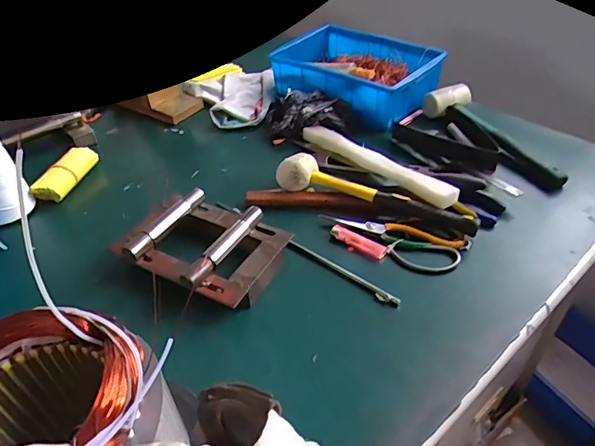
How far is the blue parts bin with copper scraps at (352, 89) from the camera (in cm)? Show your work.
Opposite edges: (268, 54), (429, 91)
Physical span across the view: about 32.4 cm
Apparent span = sqrt((429 - 268)^2 + (91 - 54)^2) = 165 px
Focal length: about 450 px
Distance from the camera = focal length * physical span / apparent span = 450 * 32.4 / 165 = 88.4 cm
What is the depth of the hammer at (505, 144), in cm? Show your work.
Opposite edges: (430, 91), (568, 178)
Physical span across the view: about 27.0 cm
Apparent span = sqrt((568 - 430)^2 + (178 - 91)^2) = 163 px
Distance from the camera = focal length * physical span / apparent span = 450 * 27.0 / 163 = 74.5 cm
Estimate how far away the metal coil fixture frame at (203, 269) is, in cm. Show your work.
Opposite edges: (148, 214), (277, 271)
Physical span across the view: about 17.7 cm
Apparent span = sqrt((277 - 148)^2 + (271 - 214)^2) = 141 px
Distance from the camera = focal length * physical span / apparent span = 450 * 17.7 / 141 = 56.5 cm
